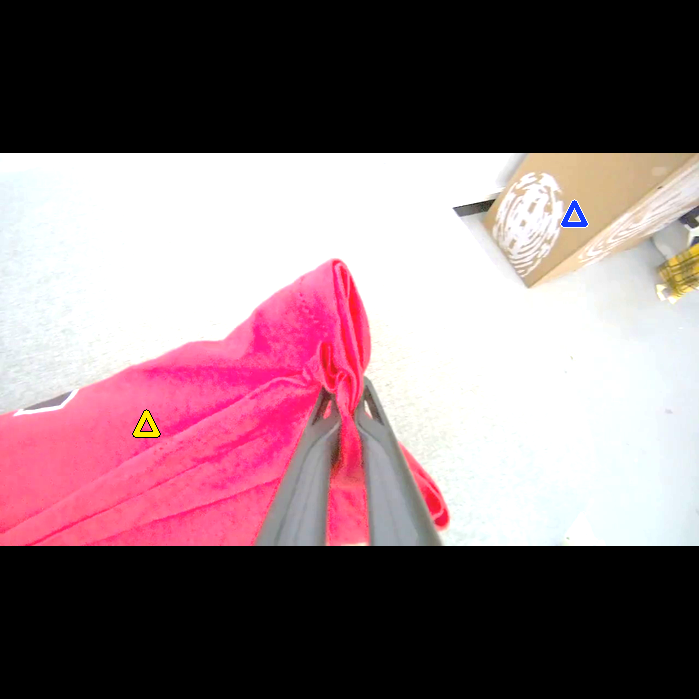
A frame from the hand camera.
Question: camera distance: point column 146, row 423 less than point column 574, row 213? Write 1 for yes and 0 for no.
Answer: 1

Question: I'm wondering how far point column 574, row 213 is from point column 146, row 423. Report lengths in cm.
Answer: 76.3 centimetres

